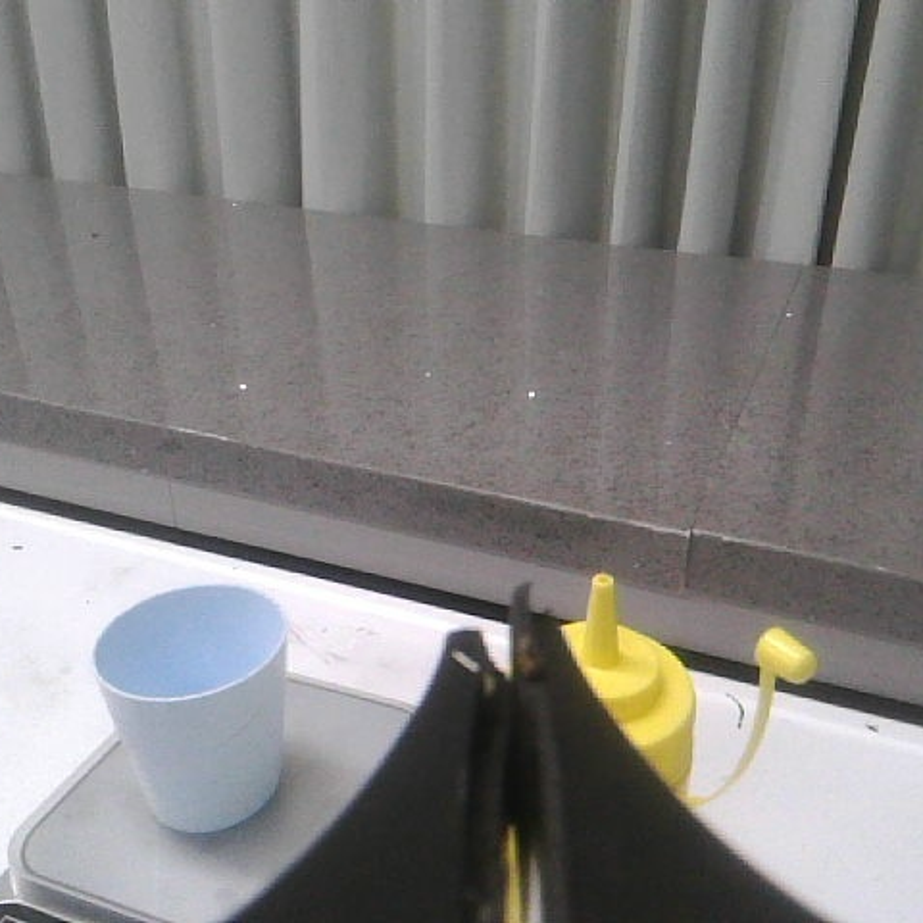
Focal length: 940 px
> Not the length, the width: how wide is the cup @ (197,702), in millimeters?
67 mm wide.
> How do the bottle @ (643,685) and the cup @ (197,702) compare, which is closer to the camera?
The closer one is the bottle.
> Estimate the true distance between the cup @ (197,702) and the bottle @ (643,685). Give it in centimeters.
17.2 cm
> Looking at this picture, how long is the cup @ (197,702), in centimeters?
close to 10.1 cm
